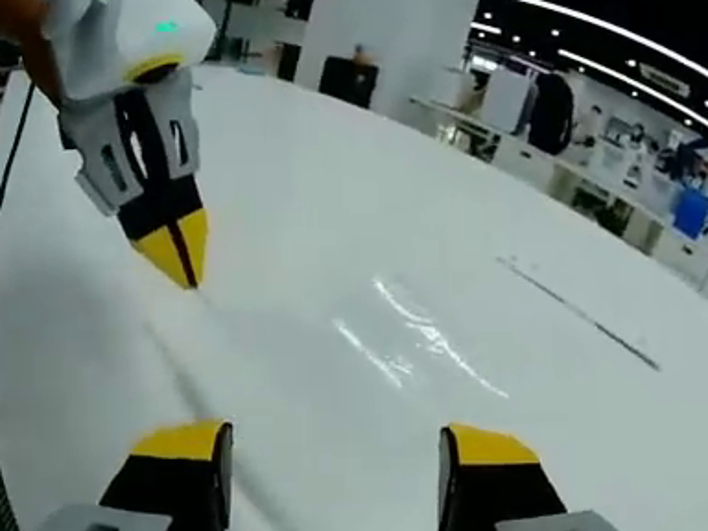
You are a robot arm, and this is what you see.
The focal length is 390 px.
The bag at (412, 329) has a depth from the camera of 34.9 centimetres.
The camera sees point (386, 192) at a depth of 63.7 centimetres.
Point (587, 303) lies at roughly 50.1 centimetres from the camera.
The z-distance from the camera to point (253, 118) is 82.0 centimetres.
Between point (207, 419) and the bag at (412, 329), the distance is 19.9 centimetres.
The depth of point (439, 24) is 216.4 centimetres.
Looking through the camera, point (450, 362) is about 32.4 centimetres away.
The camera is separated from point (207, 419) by 21.3 centimetres.
